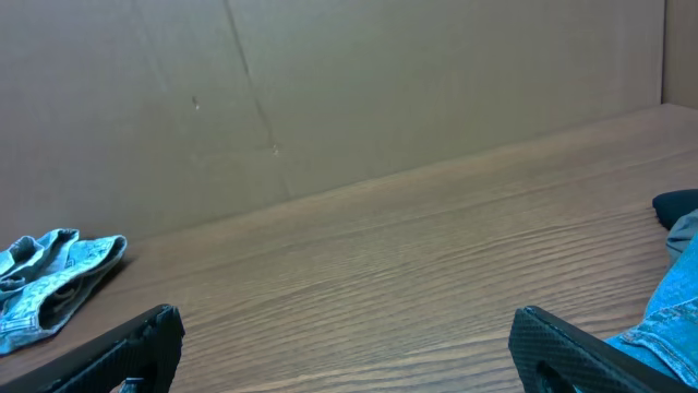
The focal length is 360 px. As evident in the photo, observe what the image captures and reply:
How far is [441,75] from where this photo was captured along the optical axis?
57.9cm

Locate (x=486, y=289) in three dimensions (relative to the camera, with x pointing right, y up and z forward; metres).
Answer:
(0.135, -0.091, 0.338)

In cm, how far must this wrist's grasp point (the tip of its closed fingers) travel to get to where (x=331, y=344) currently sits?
25.7

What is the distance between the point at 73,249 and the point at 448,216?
609mm

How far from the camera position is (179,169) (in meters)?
0.624

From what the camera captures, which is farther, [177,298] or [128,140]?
[128,140]

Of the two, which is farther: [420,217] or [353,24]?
[353,24]

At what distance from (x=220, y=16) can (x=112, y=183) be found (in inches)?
13.83

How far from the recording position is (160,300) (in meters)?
0.468

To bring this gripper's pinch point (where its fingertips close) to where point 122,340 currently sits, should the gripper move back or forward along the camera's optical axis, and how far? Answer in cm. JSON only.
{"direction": "back", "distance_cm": 2.3}

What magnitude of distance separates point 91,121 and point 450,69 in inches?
23.69

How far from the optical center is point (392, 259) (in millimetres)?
420

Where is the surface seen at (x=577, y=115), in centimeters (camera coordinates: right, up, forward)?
(40.4, 13.9, 61.1)

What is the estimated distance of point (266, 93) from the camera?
58.0 centimetres

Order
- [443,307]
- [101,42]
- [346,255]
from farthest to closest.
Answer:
[101,42], [346,255], [443,307]

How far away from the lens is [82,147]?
1.970 ft

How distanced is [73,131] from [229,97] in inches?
10.71

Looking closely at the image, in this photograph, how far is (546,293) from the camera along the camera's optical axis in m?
0.316

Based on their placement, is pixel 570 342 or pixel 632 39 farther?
pixel 632 39

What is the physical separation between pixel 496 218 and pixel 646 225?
14.4cm

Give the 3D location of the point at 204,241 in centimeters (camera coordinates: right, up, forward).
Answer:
(-23.6, -7.8, 59.1)

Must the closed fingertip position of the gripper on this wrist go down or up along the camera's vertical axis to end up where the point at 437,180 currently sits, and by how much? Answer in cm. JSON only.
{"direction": "up", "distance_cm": 5.8}

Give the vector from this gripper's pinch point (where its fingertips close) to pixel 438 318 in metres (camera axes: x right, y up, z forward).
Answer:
(0.086, -0.078, 0.229)

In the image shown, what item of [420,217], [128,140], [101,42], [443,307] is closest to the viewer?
[443,307]

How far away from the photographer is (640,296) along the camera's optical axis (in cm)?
28.9

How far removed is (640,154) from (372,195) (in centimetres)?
37.9

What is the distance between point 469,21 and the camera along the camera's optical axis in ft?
1.804
